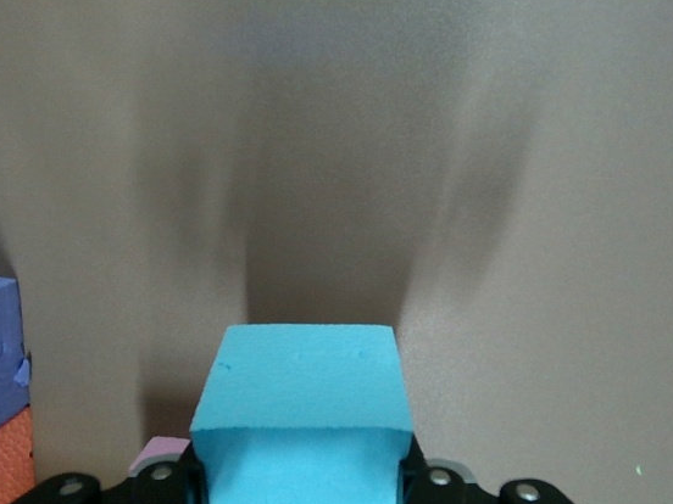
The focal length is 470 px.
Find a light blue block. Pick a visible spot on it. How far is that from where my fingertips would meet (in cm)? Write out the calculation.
Where the fingertips would meet: pixel (309, 449), depth ≈ 16.4 cm
Light blue block: pixel (301, 424), depth ≈ 12.1 cm
Ahead = object depth − fingertip depth = 12.1 − 16.4 = -4.3 cm
Right of the fingertips ≈ 0.1 cm
Down from the fingertips ≈ -2.3 cm
Distance = √(ahead² + right² + down²) = √((-4.3)² + 0.1² + (-2.3)²) = 4.9 cm
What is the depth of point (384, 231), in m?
0.18
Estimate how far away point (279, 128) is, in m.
0.18
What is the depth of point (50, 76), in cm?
17.8
